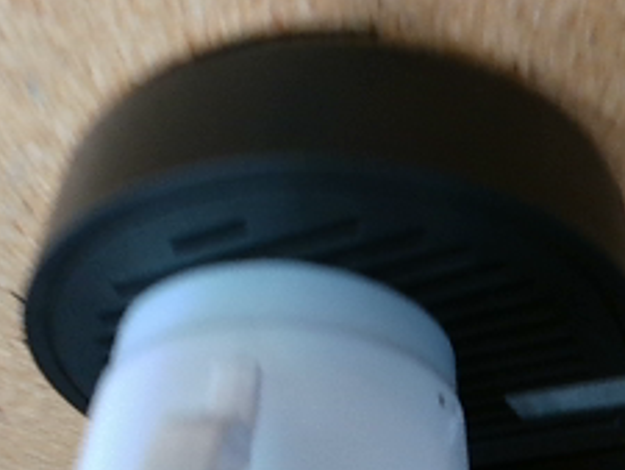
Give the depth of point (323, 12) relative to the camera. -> 14 centimeters
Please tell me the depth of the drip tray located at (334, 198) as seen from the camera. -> 13 centimeters
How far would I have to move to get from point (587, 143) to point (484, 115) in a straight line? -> 3 centimeters
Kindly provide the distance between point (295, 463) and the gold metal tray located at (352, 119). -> not visible
